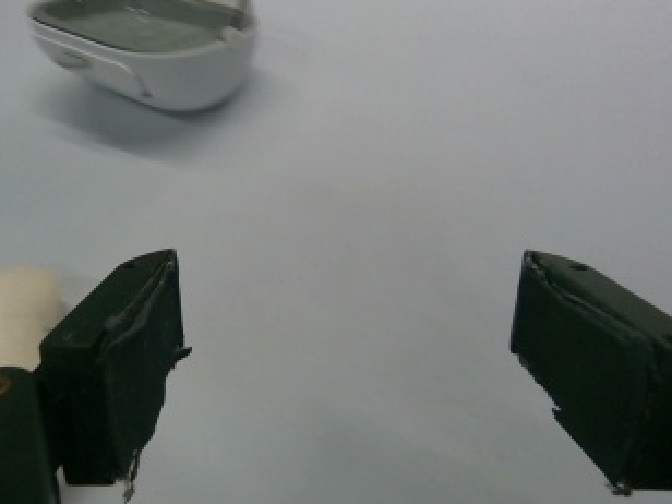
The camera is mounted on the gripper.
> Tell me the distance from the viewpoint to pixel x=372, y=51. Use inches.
Pixel x=372, y=51 is at a depth of 11.9 in.
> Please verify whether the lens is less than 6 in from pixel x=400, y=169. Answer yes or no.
No.
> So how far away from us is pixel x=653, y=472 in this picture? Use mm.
Pixel x=653, y=472 sits 72 mm from the camera.
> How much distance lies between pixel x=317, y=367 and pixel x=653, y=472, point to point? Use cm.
As the crow flies, pixel x=317, y=367 to pixel x=653, y=472 is 12.0 cm.
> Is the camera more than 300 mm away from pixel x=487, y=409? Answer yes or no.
No.
